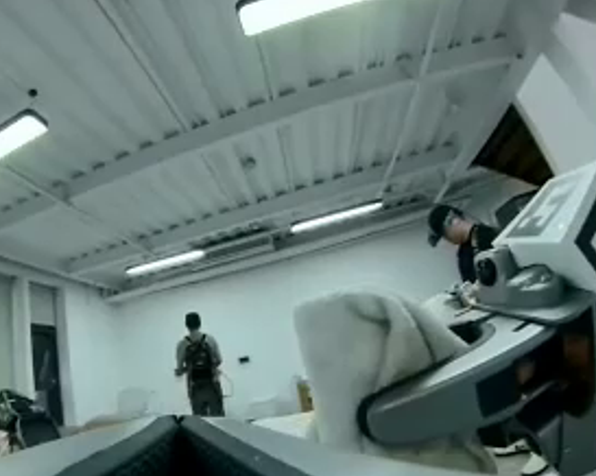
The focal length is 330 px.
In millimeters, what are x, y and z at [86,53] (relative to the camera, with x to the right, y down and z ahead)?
(-1170, -1156, 1553)

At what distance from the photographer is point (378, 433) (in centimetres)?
15.2

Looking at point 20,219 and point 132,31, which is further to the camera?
point 20,219

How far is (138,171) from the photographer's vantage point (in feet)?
8.41

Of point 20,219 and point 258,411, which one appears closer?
point 20,219

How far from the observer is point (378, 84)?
2.62 meters

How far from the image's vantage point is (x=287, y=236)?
515.9cm

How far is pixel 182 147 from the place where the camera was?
8.450ft

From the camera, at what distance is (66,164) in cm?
235.5

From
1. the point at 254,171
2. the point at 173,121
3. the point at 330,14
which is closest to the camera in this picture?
the point at 330,14

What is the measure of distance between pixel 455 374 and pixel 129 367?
5.58 metres

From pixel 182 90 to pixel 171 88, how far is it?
8.3cm

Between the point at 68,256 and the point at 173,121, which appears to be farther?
the point at 68,256

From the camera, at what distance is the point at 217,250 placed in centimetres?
473.4

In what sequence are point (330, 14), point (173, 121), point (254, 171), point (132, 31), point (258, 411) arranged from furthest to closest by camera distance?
point (258, 411) → point (254, 171) → point (173, 121) → point (330, 14) → point (132, 31)

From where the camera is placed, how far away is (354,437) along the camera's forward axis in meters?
0.15

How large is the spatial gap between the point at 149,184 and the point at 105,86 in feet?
4.60

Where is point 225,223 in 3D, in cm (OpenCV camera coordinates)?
(-91.6, -19.1, 423.5)

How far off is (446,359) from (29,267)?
493.9 cm

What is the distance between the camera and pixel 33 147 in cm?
199.9

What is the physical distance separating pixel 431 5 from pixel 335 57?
0.80 metres

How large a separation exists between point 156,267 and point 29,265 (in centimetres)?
183.2

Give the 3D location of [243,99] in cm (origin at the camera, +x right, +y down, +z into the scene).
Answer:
(-38.3, -110.5, 252.5)
